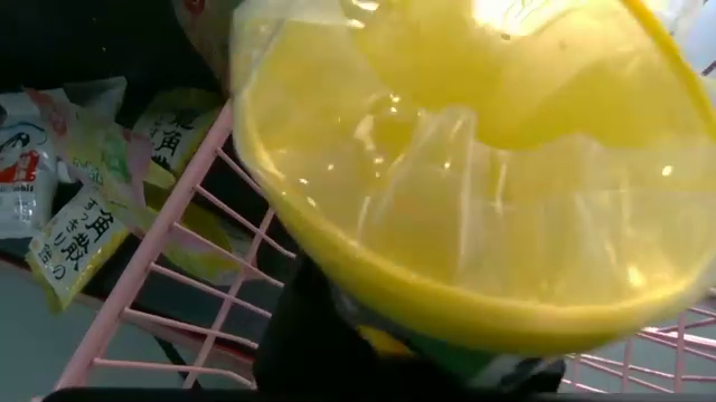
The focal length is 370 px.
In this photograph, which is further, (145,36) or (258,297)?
(145,36)

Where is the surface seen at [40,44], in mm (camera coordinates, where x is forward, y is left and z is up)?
(544, 457, 233)

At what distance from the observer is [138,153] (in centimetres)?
22.0

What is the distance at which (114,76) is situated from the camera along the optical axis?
21.86 inches

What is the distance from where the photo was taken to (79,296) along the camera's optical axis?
0.419 metres

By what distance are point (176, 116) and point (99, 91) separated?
0.169m

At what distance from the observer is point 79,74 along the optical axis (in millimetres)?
582

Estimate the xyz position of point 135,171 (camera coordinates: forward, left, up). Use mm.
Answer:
(223, 131, 19)

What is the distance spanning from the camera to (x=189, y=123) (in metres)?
0.472

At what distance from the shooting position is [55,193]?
50.3 cm

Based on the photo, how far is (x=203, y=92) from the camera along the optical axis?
502mm

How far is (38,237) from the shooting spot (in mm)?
455

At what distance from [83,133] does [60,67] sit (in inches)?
17.78

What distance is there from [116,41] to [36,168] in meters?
0.198

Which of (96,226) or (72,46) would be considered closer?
(96,226)

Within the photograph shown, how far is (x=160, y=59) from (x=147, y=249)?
1.360 ft

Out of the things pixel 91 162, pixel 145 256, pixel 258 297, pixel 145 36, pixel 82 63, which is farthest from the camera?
pixel 82 63
